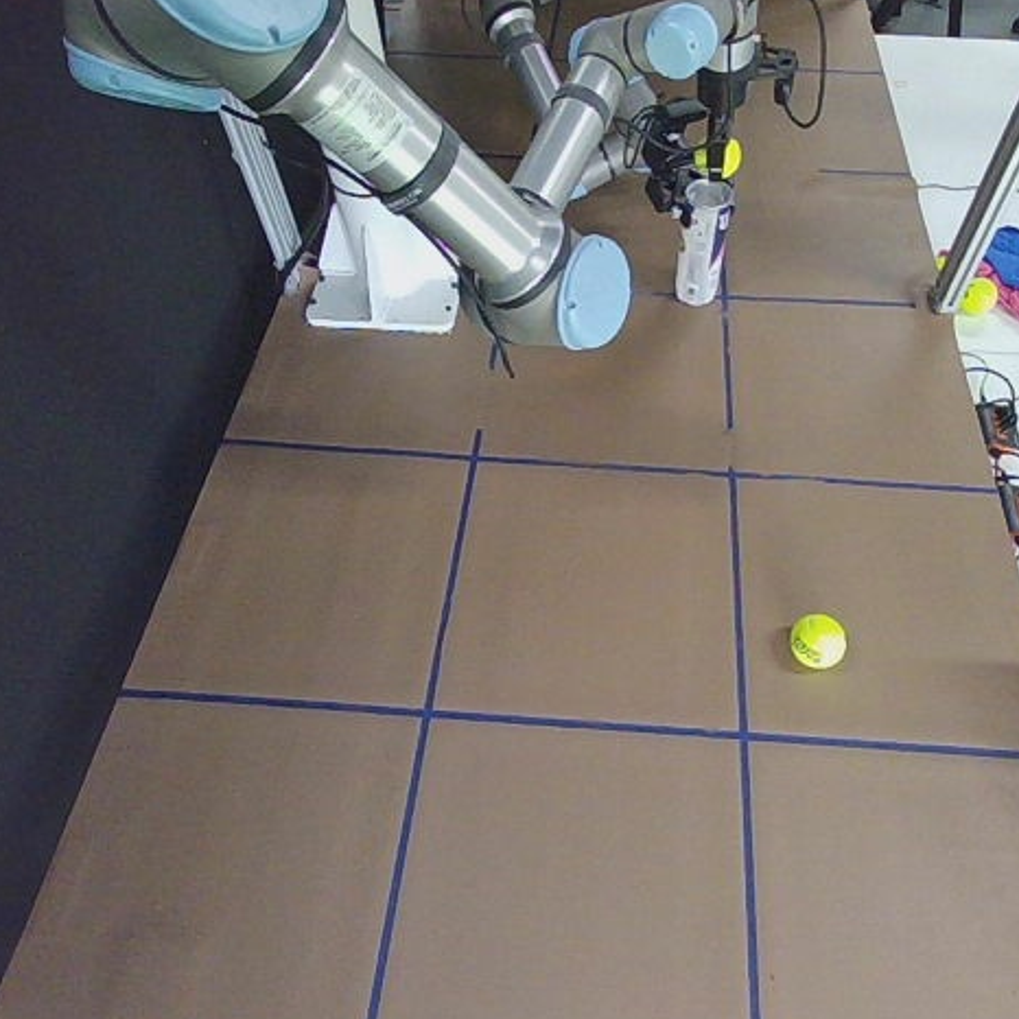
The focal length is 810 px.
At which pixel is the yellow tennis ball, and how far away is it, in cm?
(818, 639), 101.4 cm
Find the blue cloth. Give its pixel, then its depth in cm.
(1011, 252), 168.1 cm
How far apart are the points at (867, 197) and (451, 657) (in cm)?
124.2
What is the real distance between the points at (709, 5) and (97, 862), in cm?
122.2
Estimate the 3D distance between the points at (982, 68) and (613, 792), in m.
2.144
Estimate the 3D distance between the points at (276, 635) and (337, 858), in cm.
30.7
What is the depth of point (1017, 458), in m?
1.366
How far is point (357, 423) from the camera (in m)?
1.299
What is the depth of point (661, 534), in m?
1.180
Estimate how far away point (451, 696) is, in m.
1.034
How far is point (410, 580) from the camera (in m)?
1.133
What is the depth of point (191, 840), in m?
0.940
